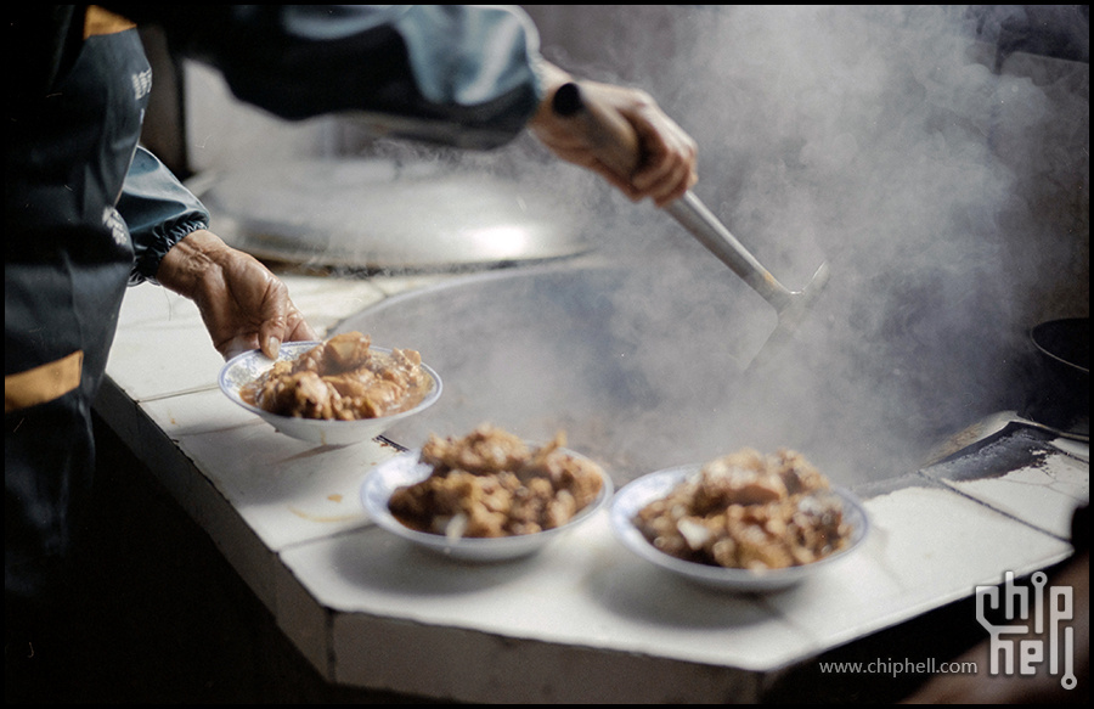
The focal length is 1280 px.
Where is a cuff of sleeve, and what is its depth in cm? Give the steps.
Position in the image: (161, 247)
Edges: (129, 280), (199, 217)
Apparent size = sqrt((199 - 129)**2 + (280 - 217)**2) = 94 px
Physical size ~ 10.0 cm
Depth = focal length * physical size / apparent size = 1280 * 10.0 / 94 = 136.2 cm
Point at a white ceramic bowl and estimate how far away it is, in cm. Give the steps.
Position in the image: (705, 572)
Edges: (610, 518), (841, 560)
Apparent size = sqrt((841 - 610)**2 + (560 - 518)**2) = 235 px
Physical size ~ 18.4 cm
Depth = focal length * physical size / apparent size = 1280 * 18.4 / 235 = 100.2 cm
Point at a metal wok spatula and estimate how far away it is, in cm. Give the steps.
Position in the image: (694, 219)
Edges: (560, 88), (799, 321)
Apparent size = sqrt((799 - 560)**2 + (321 - 88)**2) = 334 px
Physical size ~ 32.4 cm
Depth = focal length * physical size / apparent size = 1280 * 32.4 / 334 = 124.2 cm
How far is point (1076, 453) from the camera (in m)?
1.228
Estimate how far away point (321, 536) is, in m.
1.073
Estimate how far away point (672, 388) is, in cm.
179.9
